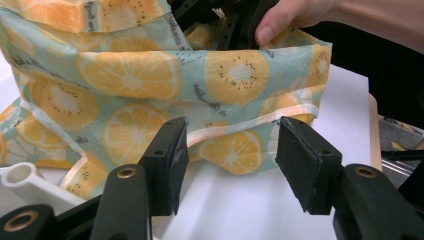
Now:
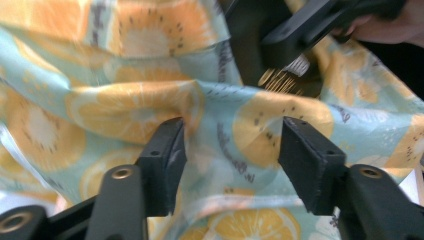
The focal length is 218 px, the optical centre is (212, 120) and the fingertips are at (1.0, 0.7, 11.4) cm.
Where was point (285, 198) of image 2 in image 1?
[248, 122]
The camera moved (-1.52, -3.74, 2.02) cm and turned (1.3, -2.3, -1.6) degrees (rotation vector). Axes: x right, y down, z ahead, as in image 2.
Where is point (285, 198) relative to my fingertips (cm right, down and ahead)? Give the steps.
In image 1: (248, 122)
Lens distortion: small
Without the rotation = (248, 122) rotated by (-1.3, 2.3, 1.6) degrees = (257, 128)
Parallax in y = 128 − 198 = -70 px
Pixels from centre = 128 − 120 = 8 px
Depth = (focal length × move down − pixels from centre × move ahead) / parallax = (218 × (-3.74) − 8 × 2.02) / (-70) = (-815.32 − 16.16) / (-70) = -831.48 / (-70) = 11.9 cm
Right of the camera = (x − centre x) × depth / focal length = (285 − 212) × 11.9 / 218 = 4.0 cm
Down from the camera = (y − centre y) × depth / focal length = (198 − 120) × 11.9 / 218 = 4.3 cm
Offset = (right, down, depth) − fingertips = (4.0, 4.3, 11.9) − (1.0, 0.7, 11.4) = (3.0, 3.6, 0.5) cm
If I closed now, would that point be between the fingertips? no
